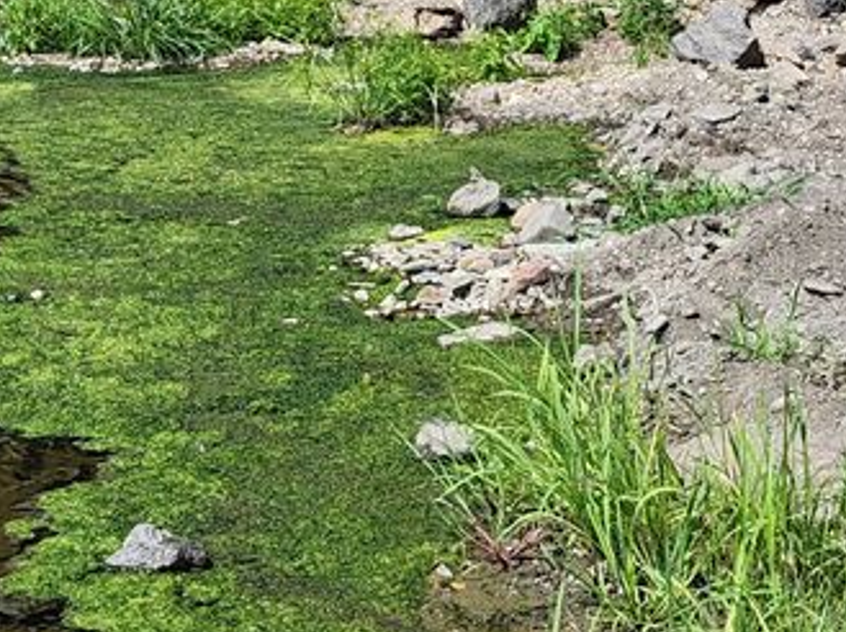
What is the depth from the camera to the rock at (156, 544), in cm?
436.3
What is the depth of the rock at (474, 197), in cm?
685.2
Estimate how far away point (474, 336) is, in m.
5.734
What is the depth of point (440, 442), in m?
4.910
